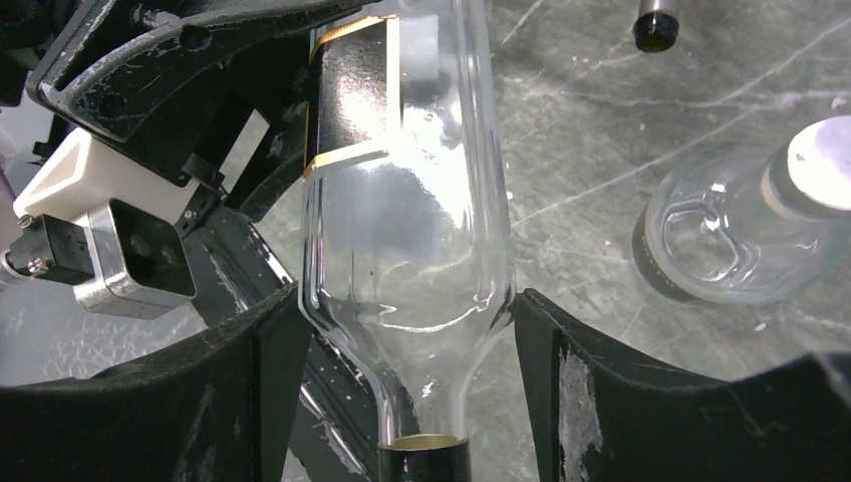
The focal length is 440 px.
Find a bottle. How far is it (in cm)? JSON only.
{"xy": [743, 230], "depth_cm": 20.8}
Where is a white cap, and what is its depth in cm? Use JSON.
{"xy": [820, 146], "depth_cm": 14.5}
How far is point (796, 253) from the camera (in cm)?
20.5
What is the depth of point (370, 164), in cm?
13.2
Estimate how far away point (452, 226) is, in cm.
12.9
